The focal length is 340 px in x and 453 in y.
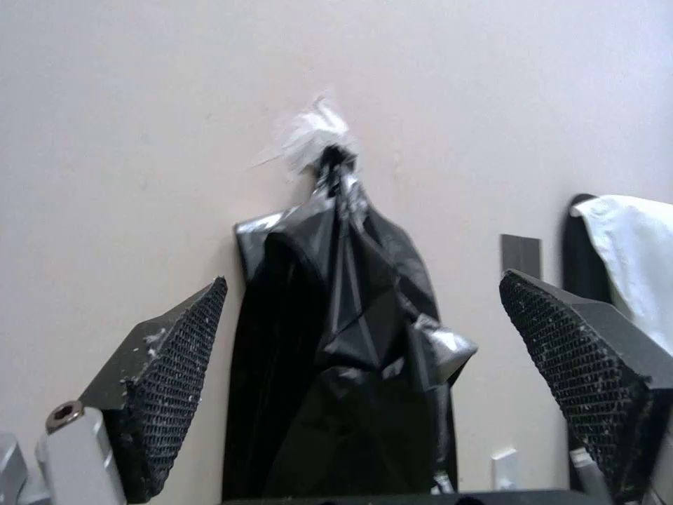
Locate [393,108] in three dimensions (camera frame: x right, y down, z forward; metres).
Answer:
(0.090, -0.174, 0.530)

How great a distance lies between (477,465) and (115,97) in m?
0.699

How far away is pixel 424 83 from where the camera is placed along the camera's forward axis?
56.4 cm

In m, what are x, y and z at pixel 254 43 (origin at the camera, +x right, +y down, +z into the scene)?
(-0.099, -0.196, 0.414)

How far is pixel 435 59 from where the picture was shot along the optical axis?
0.577 m

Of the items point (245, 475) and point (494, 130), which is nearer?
point (245, 475)

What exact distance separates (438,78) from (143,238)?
487 mm

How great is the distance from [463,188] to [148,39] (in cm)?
50.0

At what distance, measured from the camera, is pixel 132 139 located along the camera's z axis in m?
0.349

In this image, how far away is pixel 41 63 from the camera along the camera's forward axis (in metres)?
0.313

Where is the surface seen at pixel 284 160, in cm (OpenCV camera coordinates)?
(-6.5, -9.3, 43.7)

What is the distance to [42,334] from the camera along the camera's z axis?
1.055 ft

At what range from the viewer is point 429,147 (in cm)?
56.7

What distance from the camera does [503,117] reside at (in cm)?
67.0

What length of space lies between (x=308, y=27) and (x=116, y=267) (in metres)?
0.323

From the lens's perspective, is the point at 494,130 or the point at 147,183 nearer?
the point at 147,183

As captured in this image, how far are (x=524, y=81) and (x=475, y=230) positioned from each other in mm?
292

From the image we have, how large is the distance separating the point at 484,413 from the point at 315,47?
22.25 inches

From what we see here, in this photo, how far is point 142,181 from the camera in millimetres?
354

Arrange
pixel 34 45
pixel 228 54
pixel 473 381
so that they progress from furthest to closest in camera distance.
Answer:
pixel 473 381
pixel 228 54
pixel 34 45

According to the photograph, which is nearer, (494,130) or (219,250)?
(219,250)

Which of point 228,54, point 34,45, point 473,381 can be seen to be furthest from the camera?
point 473,381

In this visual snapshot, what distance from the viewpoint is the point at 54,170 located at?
12.48 inches
